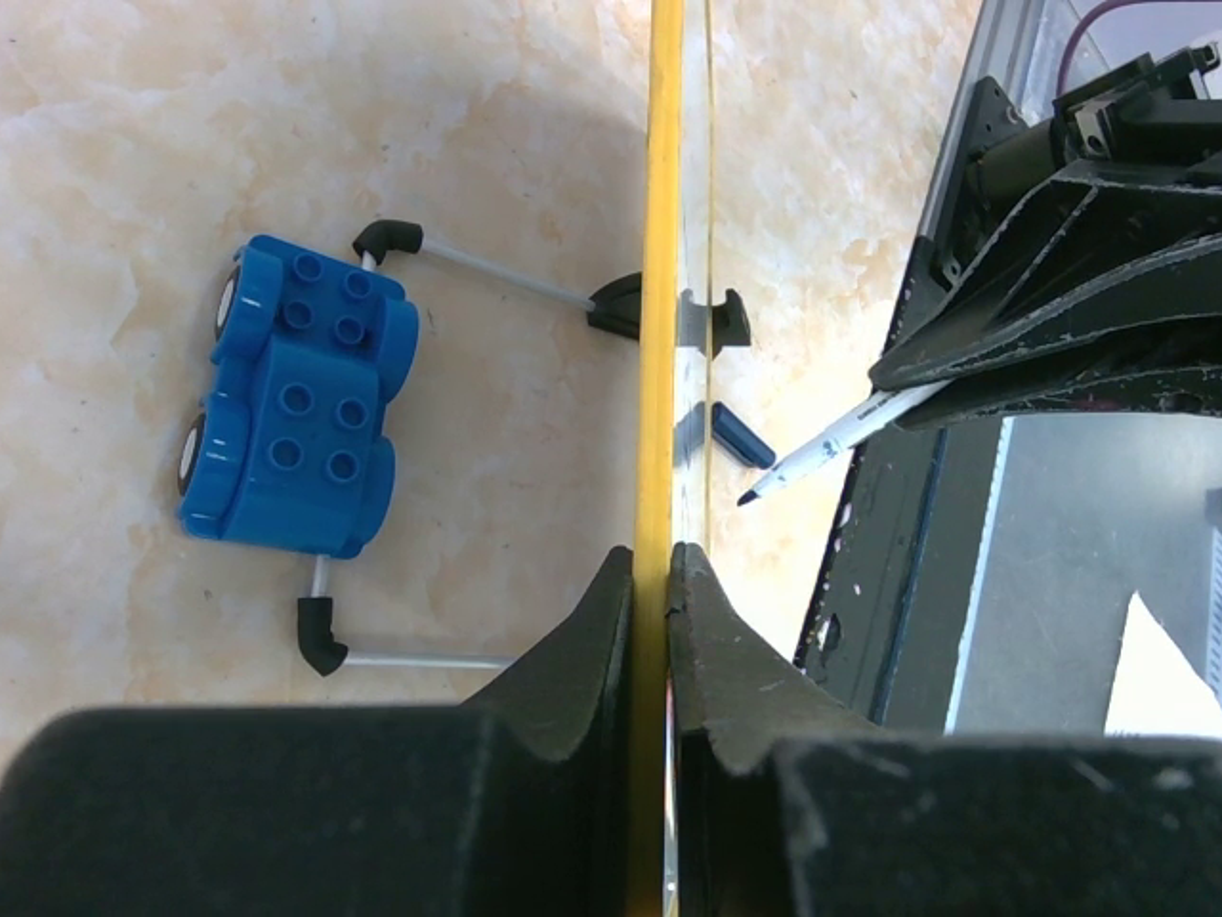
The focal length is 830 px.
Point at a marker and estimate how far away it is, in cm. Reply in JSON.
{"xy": [884, 405], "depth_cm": 25.1}
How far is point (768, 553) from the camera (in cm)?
39.9
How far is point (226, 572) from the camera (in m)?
0.25
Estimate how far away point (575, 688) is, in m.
0.09
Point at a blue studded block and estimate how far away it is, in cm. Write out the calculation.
Location: (287, 453)
Endpoints: (215, 382), (382, 423)
Size in the image = sqrt((382 - 215)^2 + (423 - 382)^2) = 172 px
Physical size ≈ 5.1 cm
Distance = focal length * physical size / size in the image = 830 * 5.1 / 172 = 24.6 cm
